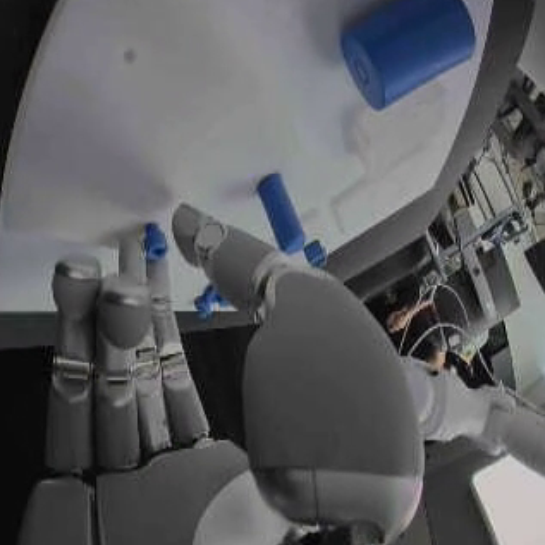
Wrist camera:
How much distance separates the camera from the point at [269, 160] (m)?
0.137
From this vantage point, how far off is the point at [88, 174] (m)?
0.076
Give me the depth of the point at [19, 301]. Use m.
0.108
Could you figure out which of the point at [372, 97] and the point at [64, 189] is farther away?
point at [372, 97]
Tell me how far into the scene the point at [306, 119] sits, measured from the camera. Use m.
0.123
Quick one: depth of the point at [71, 165] (m)?
0.068
The point at [372, 97] is how far from the point at [19, 301] (m)?
0.259
